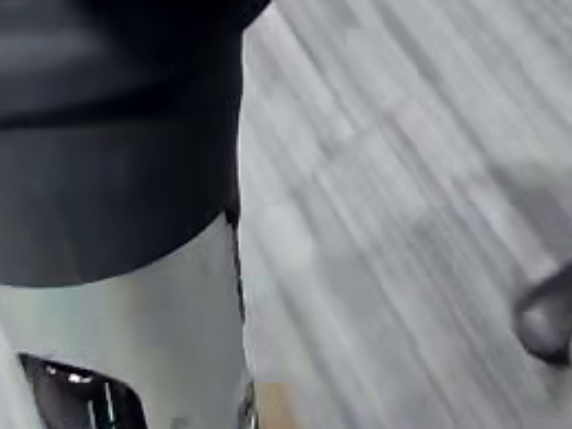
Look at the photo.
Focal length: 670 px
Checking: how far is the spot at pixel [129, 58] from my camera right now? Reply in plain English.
The camera sees the spot at pixel [129, 58] at a depth of 5.4 centimetres.

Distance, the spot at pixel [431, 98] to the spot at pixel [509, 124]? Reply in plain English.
From the spot at pixel [431, 98] to the spot at pixel [509, 124] it is 7.6 centimetres.

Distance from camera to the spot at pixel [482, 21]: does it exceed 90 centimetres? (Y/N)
N

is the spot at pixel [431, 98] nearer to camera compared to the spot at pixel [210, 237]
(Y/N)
N

